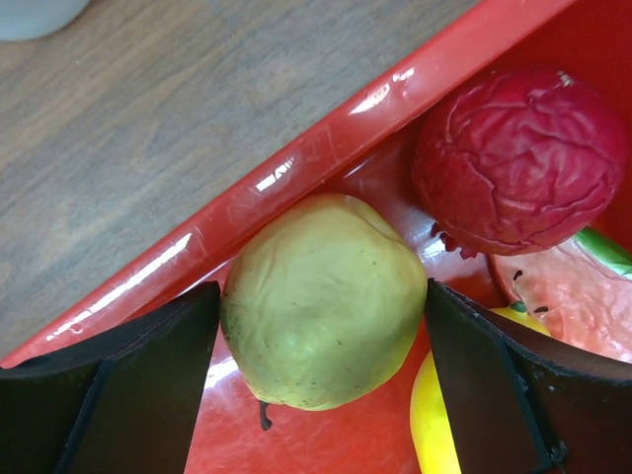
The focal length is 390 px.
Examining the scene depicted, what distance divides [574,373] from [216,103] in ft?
0.540

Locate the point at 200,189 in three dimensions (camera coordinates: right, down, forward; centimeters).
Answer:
(-5.8, -2.5, 18.2)

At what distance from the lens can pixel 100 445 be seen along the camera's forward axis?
0.072 m

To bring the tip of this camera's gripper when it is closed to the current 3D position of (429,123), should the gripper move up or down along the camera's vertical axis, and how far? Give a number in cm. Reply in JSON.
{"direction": "up", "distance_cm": 5.8}

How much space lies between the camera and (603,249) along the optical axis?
15.1cm

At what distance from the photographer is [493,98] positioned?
0.111 metres

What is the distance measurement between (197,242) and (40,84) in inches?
5.25

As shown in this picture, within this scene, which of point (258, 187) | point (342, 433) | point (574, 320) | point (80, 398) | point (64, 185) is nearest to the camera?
point (80, 398)

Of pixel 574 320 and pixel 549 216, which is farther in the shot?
pixel 574 320

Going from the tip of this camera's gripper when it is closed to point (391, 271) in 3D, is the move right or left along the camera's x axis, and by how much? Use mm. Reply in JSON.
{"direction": "right", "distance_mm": 22}

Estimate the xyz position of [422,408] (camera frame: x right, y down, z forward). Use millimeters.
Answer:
(42, 70, 164)

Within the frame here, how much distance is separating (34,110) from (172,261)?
129mm

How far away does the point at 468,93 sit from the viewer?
116 mm

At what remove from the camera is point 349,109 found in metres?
0.099

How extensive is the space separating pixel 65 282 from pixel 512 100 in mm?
212

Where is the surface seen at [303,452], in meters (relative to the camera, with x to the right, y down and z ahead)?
(-0.011, 0.114, 0.210)

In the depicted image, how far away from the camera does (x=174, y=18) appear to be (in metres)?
0.165

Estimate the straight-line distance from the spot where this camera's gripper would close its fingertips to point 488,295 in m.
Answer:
0.088

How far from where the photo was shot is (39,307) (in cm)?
19.8

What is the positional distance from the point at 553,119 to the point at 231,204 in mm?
91

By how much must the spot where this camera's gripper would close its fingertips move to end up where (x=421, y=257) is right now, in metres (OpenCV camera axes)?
(0.047, -0.011, 0.033)

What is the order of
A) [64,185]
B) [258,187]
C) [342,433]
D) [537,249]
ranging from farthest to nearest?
[342,433] → [64,185] → [537,249] → [258,187]

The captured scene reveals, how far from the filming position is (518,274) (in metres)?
0.170

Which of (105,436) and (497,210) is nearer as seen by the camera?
(105,436)

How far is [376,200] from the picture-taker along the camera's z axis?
17.6 centimetres

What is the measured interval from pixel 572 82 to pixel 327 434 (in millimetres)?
191

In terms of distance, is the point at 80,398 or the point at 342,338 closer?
the point at 80,398
